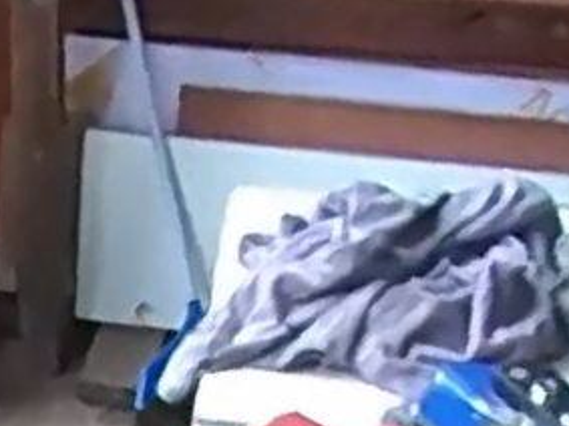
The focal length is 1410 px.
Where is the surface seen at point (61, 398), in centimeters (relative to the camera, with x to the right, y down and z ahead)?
(-40.1, 33.5, 250.9)

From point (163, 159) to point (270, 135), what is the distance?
0.786 feet

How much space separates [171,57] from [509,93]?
0.619m

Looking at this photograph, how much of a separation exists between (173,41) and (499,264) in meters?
1.739

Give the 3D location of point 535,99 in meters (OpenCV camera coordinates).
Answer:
(0.418, -0.191, 2.450)

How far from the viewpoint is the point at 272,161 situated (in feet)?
8.025

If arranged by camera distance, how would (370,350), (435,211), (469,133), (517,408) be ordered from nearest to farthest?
(517,408), (370,350), (435,211), (469,133)

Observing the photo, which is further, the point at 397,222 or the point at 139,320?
the point at 139,320

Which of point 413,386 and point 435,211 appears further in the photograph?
point 435,211

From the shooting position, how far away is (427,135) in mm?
2467

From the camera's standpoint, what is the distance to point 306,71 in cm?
260.2

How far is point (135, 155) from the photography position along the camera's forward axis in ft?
8.780

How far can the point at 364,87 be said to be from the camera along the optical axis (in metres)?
2.513

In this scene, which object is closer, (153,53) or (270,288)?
(270,288)

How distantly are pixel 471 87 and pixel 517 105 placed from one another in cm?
8.9

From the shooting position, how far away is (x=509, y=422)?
81.5 centimetres

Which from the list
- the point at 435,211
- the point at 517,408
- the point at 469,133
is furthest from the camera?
the point at 469,133

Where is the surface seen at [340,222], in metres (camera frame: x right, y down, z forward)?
(0.038, 0.006, 0.984)

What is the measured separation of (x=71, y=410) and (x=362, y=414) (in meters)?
1.651

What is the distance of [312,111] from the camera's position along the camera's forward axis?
2524 millimetres

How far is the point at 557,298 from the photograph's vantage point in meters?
0.996

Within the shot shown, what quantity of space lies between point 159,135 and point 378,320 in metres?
1.770

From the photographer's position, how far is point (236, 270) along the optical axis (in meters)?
1.044
